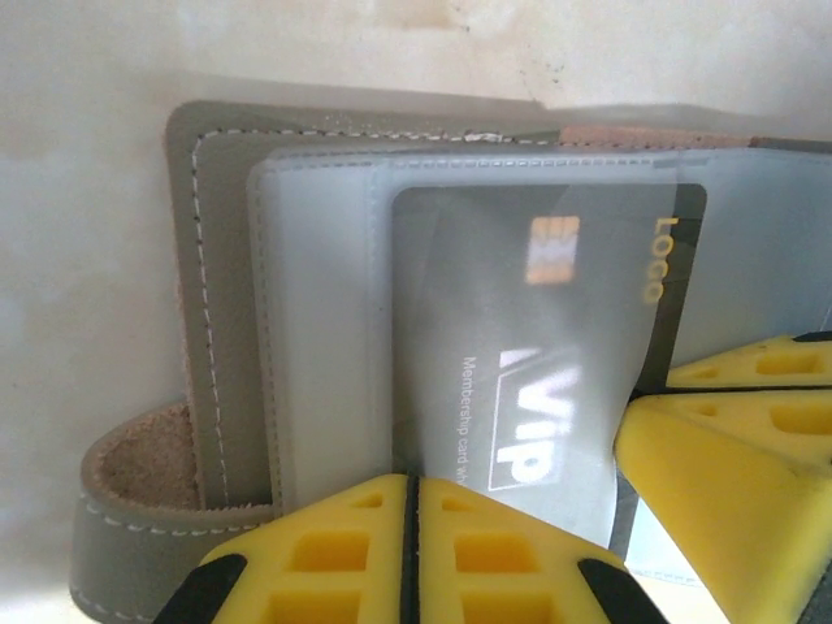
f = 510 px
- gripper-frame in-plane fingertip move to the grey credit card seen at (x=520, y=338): right by 2 cm; up by 3 cm
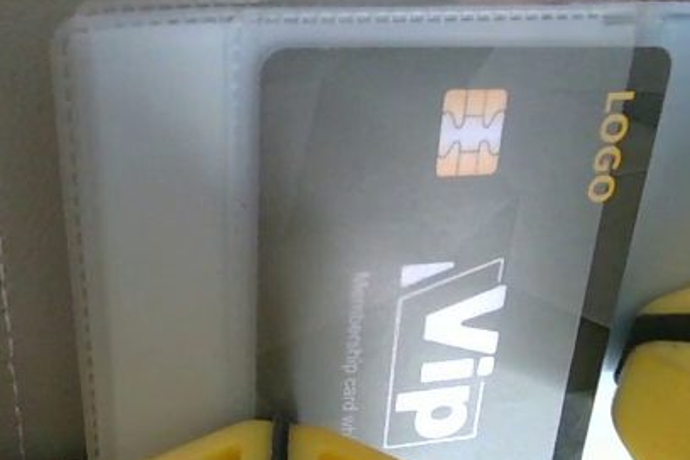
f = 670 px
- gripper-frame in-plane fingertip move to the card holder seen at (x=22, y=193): left by 3 cm; up by 4 cm
